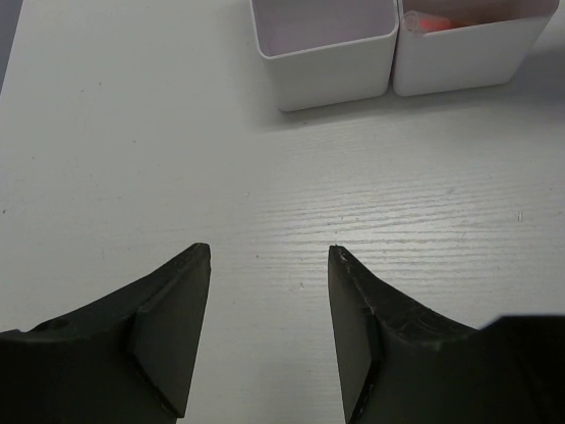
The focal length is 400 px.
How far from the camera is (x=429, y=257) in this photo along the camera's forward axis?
0.278 m

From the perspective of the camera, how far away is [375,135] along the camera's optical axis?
1.028ft

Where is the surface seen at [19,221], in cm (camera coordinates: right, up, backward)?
(-23.0, -0.9, -34.6)

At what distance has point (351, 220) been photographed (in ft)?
0.970

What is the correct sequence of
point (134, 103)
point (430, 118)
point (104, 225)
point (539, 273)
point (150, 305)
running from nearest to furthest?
point (150, 305) → point (539, 273) → point (430, 118) → point (104, 225) → point (134, 103)

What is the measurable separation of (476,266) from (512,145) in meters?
0.096

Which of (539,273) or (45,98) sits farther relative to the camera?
(45,98)

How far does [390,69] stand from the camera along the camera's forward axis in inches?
12.36

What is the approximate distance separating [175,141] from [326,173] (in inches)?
5.27

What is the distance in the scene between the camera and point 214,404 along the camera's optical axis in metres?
0.273

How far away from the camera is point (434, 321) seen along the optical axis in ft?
0.252

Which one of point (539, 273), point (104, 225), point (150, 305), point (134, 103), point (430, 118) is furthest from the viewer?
point (134, 103)

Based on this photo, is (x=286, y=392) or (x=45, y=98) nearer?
(x=286, y=392)

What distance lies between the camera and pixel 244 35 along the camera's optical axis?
36.6 cm

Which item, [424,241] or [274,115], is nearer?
[424,241]

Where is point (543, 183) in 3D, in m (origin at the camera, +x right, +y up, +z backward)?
(0.184, 0.020, -0.280)

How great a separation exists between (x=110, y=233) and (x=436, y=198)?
257mm

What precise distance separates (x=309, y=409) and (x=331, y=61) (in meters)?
0.234

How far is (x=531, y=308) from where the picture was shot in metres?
0.258

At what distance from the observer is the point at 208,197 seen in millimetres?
321

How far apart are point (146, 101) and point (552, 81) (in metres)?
0.336

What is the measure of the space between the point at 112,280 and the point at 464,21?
0.341 m

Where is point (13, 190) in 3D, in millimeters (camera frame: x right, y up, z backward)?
(-244, 20, -358)
